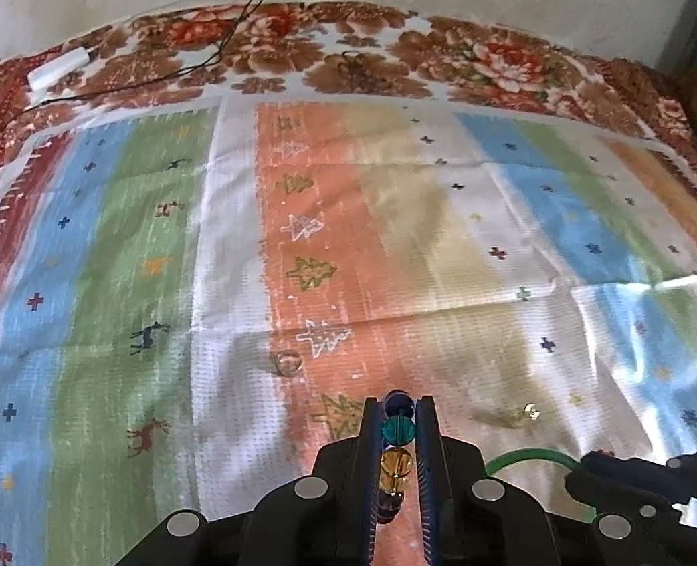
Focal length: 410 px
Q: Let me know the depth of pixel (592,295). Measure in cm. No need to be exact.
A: 37 centimetres
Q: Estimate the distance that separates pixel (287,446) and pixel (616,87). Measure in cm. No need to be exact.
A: 115 centimetres
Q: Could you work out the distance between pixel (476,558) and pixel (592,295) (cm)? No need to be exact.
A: 39 centimetres
